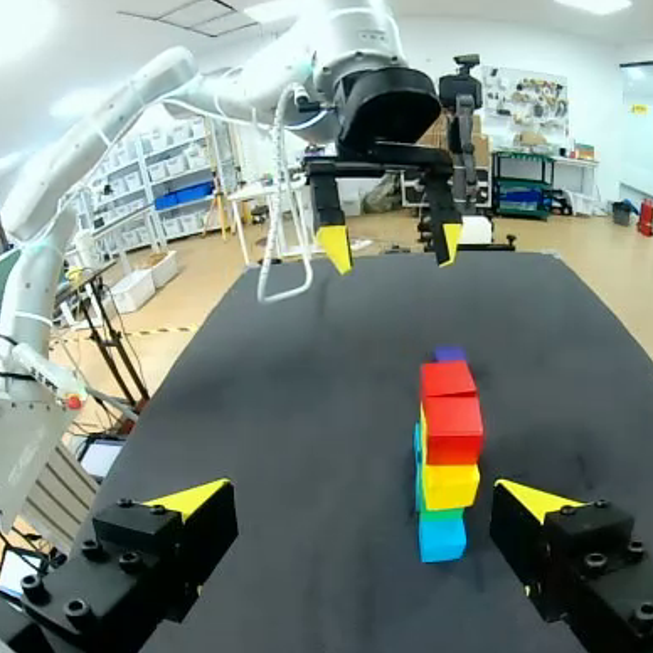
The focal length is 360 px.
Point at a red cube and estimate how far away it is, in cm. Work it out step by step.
Position in the image: (453, 428)
Opposite edges: (452, 396), (452, 465)
Apparent size = 465 - 396 = 69 px
Actual size ≈ 4.0 cm
Depth = focal length × actual size / apparent size = 360 × 4.0 / 69 = 20.9 cm
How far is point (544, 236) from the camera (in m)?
3.04
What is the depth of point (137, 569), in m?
0.05
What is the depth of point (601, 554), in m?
0.06
